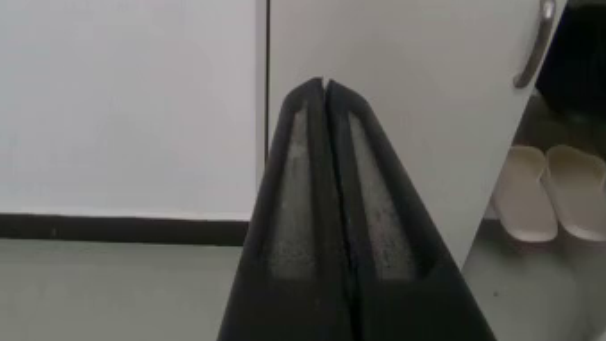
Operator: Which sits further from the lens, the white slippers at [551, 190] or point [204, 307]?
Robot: Point [204, 307]
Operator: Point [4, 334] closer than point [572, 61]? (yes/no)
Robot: No
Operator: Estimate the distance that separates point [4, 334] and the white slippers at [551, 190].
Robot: Around 801mm
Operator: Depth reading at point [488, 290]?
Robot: Around 846mm
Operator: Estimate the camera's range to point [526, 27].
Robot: Around 440mm
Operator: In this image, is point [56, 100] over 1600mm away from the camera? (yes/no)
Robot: No
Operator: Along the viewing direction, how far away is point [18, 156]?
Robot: Around 858mm
